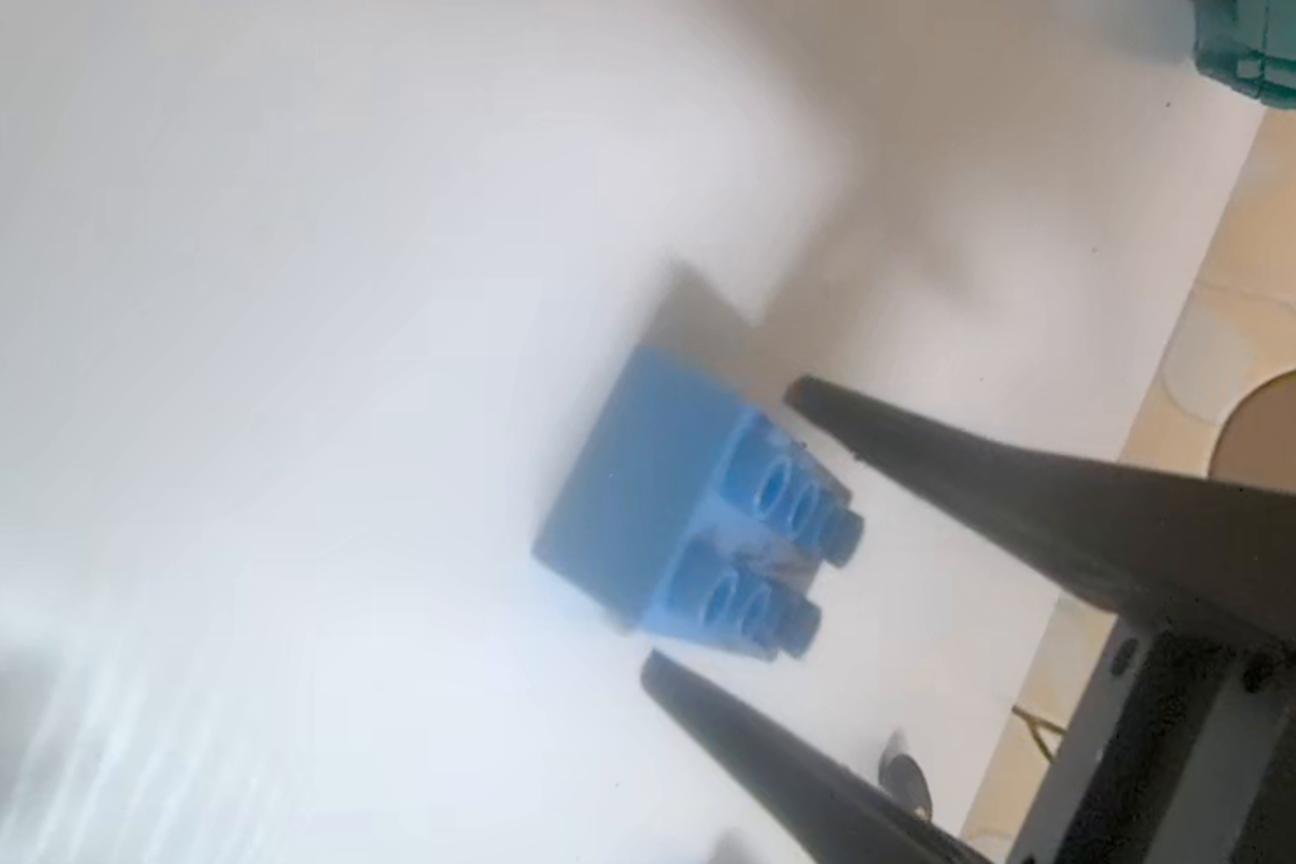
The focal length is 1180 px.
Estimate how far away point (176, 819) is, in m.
0.120
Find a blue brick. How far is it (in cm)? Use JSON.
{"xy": [706, 517], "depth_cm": 15.5}
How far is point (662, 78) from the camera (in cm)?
14.4
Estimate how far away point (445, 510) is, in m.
0.139
